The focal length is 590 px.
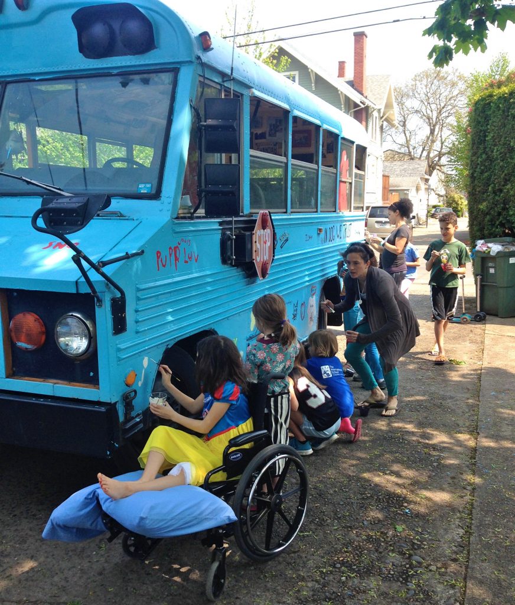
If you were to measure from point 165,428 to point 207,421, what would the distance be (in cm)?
22

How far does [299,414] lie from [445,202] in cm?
5742

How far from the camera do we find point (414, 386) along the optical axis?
19.7ft

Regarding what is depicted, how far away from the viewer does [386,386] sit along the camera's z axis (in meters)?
5.32

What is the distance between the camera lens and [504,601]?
272 centimetres

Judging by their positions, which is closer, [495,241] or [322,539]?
[322,539]

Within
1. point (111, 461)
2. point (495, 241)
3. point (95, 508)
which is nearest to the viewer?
point (95, 508)

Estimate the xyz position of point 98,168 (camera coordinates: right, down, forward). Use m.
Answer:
(-0.94, -0.79, 3.46)

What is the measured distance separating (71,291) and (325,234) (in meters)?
4.25

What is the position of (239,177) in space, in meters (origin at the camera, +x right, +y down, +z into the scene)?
(-0.12, -0.82, 3.86)

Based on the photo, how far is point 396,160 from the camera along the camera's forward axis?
63281 mm

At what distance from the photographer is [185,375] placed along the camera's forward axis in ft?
11.6

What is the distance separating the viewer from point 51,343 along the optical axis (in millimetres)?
2885

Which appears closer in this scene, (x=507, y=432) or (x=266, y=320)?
(x=266, y=320)

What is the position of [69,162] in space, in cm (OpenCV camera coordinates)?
(-113, -84, 355)

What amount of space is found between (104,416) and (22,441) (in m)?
0.53

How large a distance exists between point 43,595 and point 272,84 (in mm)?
3776

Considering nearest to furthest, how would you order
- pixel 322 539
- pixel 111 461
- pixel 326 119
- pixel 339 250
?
pixel 322 539, pixel 111 461, pixel 326 119, pixel 339 250

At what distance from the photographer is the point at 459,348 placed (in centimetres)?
754

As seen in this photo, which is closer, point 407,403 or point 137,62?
point 137,62

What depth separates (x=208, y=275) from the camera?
3701 millimetres

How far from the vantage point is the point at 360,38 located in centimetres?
3212

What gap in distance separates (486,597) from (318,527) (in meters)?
0.94
